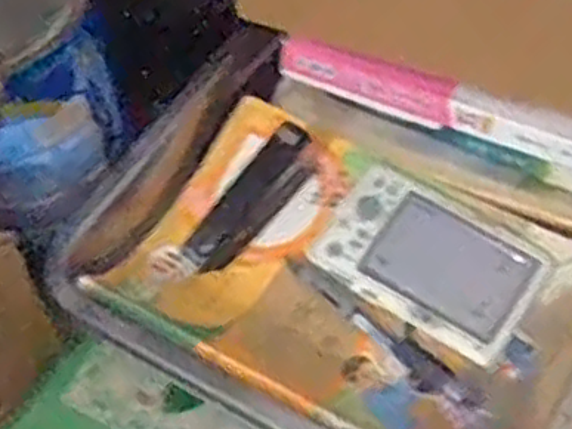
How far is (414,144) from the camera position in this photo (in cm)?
57.5

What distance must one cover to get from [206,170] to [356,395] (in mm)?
182

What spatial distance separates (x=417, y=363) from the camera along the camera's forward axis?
507mm

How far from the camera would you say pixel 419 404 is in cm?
49.3

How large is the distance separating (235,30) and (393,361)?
0.781ft

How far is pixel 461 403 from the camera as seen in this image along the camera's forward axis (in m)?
0.49

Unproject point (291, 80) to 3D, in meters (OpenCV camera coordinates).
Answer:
(0.004, -0.088, 0.601)

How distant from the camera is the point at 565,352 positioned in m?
0.51

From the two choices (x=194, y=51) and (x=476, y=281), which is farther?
(x=194, y=51)

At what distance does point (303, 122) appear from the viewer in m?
0.59

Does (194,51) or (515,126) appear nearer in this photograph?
(515,126)

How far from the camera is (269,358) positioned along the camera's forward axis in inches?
20.59

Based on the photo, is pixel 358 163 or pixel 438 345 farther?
pixel 358 163

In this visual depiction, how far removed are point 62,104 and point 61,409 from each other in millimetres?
180

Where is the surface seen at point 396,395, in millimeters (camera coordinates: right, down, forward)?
(61, 99, 498)

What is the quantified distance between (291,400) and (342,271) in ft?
0.33

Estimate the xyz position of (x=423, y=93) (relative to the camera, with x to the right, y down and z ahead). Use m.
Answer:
(0.084, -0.073, 0.556)

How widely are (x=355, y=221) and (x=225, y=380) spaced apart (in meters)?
0.14

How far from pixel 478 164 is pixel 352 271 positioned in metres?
0.10

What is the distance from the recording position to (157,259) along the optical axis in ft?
1.84

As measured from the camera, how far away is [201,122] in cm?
60.0
